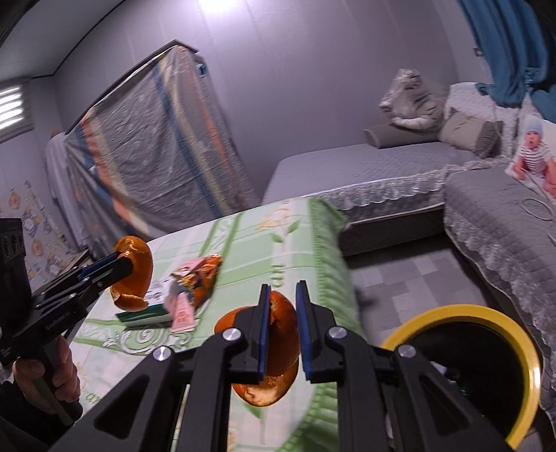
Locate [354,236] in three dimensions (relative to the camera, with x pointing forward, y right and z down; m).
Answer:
(1.086, 0.379, 0.050)

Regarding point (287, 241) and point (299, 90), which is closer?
point (287, 241)

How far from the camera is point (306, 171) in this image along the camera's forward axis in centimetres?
140.2

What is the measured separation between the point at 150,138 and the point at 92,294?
1589 mm

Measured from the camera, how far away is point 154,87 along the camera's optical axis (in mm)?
1173

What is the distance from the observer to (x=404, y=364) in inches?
2.25

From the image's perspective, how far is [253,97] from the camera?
1.675 metres

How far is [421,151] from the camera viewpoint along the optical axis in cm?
121.6

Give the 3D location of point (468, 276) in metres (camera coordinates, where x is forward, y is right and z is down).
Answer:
(0.800, 0.933, 0.235)

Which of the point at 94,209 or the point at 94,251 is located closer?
the point at 94,209

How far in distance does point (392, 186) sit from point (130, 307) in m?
1.056

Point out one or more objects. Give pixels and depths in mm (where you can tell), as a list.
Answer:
- green checked tablecloth (300, 241): 483 mm
- pink packet (181, 315): 375 mm
- orange snack wrapper (204, 278): 429 mm
- white-and-green box (148, 311)

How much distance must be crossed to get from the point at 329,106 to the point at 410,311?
1617 millimetres

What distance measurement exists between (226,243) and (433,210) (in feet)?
3.218

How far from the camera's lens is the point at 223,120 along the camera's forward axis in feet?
5.824

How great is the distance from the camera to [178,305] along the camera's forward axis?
0.395 metres

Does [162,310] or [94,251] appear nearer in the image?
[162,310]

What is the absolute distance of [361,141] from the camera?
1775mm
